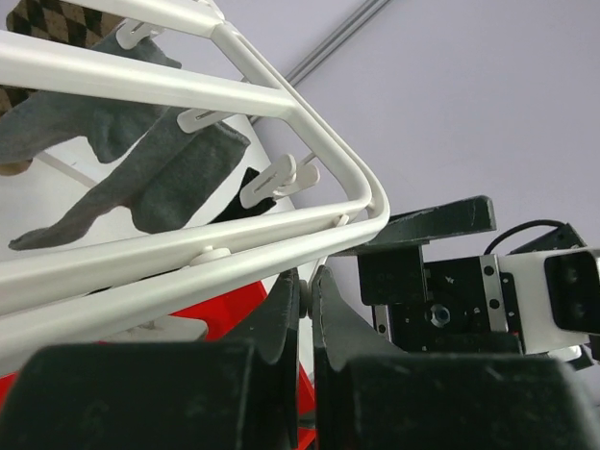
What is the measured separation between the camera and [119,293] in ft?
0.30

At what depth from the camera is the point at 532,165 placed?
2.571 feet

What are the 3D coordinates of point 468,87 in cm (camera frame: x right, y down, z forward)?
(38.1, -30.9, 83.9)

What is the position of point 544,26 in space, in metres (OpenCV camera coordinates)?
(0.507, -0.412, 0.767)

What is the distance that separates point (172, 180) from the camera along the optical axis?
25.5 centimetres

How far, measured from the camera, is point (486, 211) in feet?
0.70

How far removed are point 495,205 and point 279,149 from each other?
1.959 ft

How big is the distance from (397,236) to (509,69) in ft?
2.54

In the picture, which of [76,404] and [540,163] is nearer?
[76,404]

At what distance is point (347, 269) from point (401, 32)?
24.00 inches

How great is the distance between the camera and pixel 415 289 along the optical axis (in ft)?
0.81

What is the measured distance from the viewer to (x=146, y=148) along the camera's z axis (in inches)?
9.50

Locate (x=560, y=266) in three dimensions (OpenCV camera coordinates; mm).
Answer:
(149, 24, 212)

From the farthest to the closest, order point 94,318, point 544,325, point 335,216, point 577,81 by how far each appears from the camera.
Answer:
point 577,81 → point 544,325 → point 335,216 → point 94,318

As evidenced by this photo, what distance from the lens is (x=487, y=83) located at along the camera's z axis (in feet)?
2.70

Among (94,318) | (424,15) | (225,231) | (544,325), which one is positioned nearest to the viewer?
(94,318)

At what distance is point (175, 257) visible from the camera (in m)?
0.11

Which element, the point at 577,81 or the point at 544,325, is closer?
the point at 544,325

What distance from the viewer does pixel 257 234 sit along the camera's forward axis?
0.437 ft

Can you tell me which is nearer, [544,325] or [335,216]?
[335,216]

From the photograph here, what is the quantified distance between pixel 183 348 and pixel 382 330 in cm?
24.9

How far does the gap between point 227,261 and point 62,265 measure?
1.71 inches

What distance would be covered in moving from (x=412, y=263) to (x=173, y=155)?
0.17m
